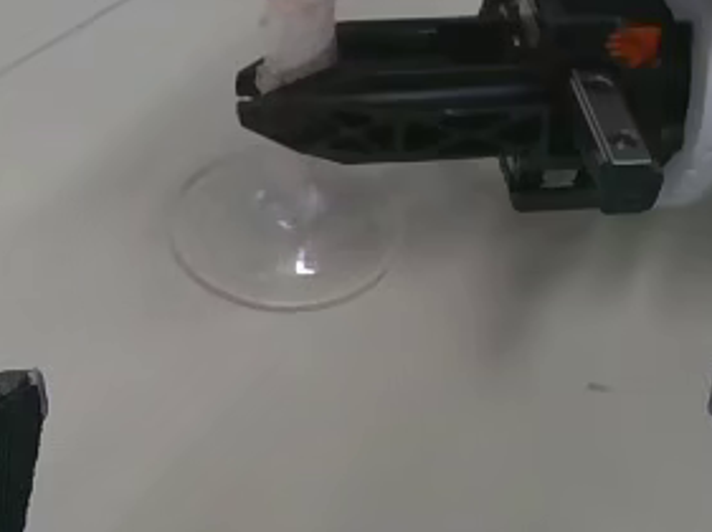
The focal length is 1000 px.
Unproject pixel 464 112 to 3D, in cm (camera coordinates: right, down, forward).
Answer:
(2.6, -3.6, 24.5)

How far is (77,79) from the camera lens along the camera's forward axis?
0.34 m

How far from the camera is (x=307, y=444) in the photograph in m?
0.24

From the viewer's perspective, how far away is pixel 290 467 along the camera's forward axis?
0.23 metres

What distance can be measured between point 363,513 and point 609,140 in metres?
0.10

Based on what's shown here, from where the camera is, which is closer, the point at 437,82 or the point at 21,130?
the point at 437,82

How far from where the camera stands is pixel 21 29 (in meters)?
0.36

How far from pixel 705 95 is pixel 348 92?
0.08m

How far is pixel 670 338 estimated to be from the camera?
0.901 feet

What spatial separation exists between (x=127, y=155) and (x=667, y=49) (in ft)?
0.53

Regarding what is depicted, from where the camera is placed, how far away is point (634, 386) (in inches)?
10.25

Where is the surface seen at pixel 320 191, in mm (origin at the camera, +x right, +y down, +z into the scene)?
(-11, -22, 309)

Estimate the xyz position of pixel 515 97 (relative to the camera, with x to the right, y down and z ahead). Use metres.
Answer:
(0.038, -0.040, 0.245)

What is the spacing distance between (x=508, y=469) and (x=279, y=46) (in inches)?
4.44

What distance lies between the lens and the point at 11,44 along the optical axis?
0.36 metres

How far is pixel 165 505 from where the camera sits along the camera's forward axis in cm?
21.9

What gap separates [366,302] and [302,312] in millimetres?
18

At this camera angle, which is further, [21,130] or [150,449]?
[21,130]

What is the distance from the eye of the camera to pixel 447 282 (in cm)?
28.3

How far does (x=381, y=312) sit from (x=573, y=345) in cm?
5.2
